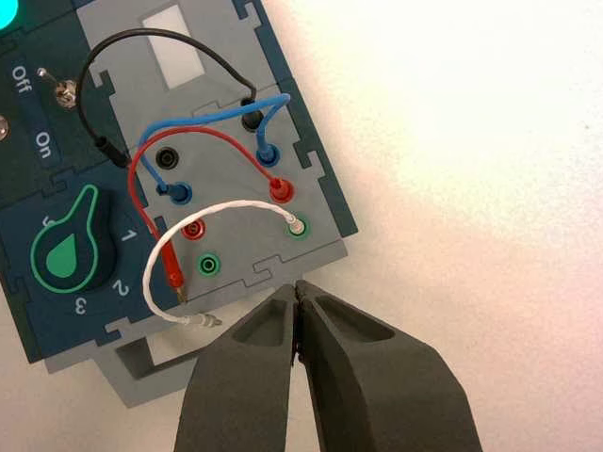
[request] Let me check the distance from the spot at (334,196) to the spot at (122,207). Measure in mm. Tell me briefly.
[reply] The spot at (122,207) lies at a distance from the spot at (334,196) of about 127 millimeters.
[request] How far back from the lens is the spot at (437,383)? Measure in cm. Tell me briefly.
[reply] From where the picture was taken, the spot at (437,383) is about 7.5 centimeters away.
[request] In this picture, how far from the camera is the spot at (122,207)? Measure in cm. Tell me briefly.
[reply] The spot at (122,207) appears at a camera distance of 23.4 centimeters.
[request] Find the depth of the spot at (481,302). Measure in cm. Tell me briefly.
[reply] The depth of the spot at (481,302) is 30.8 centimeters.
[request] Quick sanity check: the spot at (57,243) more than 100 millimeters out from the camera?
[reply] yes
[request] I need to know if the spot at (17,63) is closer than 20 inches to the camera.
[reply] yes
